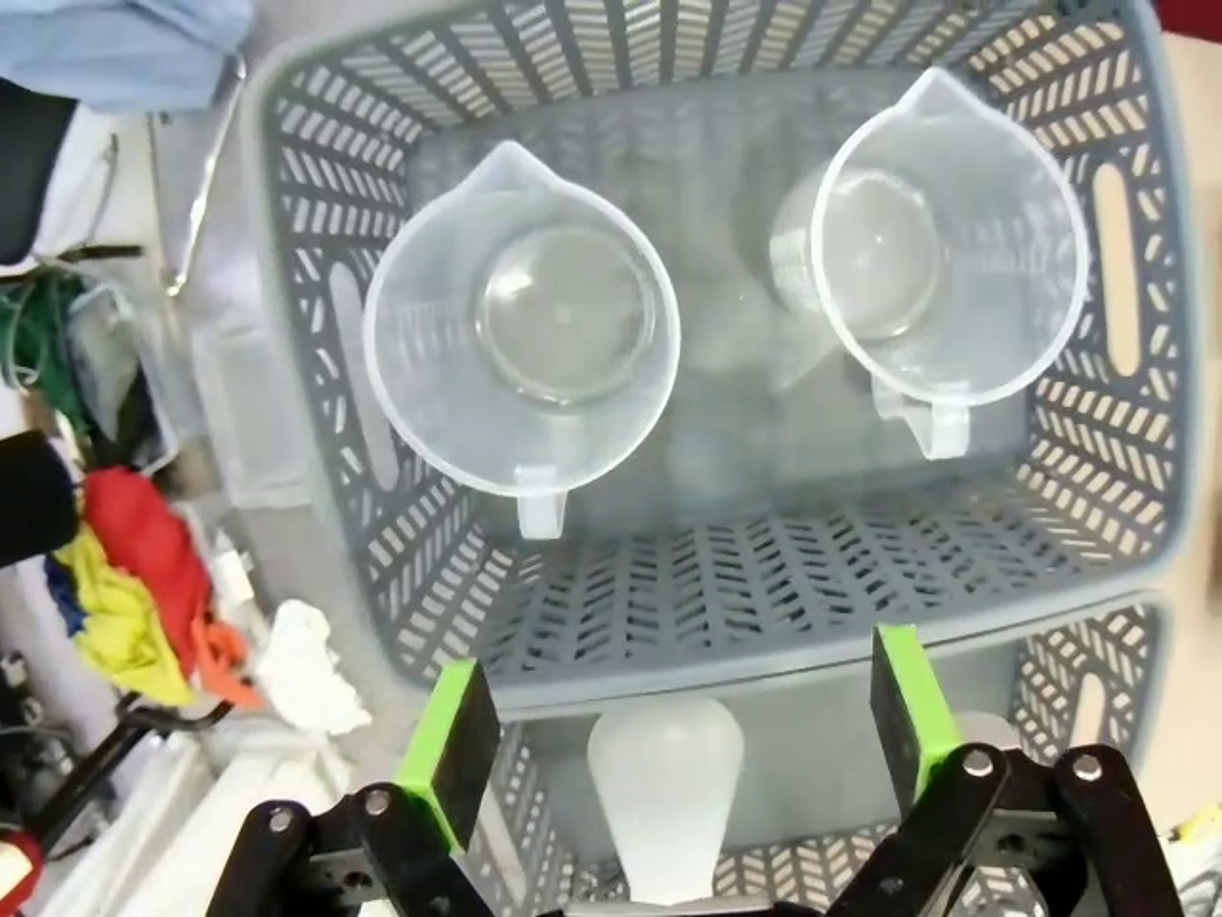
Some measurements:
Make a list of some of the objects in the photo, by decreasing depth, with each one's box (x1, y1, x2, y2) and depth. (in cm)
1. white cloth: [254, 600, 372, 736], 129.8 cm
2. clear plastic container: [191, 323, 309, 510], 125.7 cm
3. orange cloth: [191, 611, 263, 709], 117.8 cm
4. blue cloth: [44, 554, 86, 636], 114.4 cm
5. red cloth: [84, 468, 210, 676], 112.3 cm
6. yellow cloth: [55, 522, 195, 705], 109.9 cm
7. clear plastic container: [52, 260, 204, 476], 109.5 cm
8. green cloth: [0, 269, 88, 436], 103.7 cm
9. gray plastic basket: [468, 604, 1169, 917], 37.6 cm
10. clear plastic measuring cup: [365, 141, 680, 539], 30.5 cm
11. clear plastic measuring cup: [769, 69, 1088, 458], 28.2 cm
12. gray plastic basket: [244, 0, 1201, 714], 25.6 cm

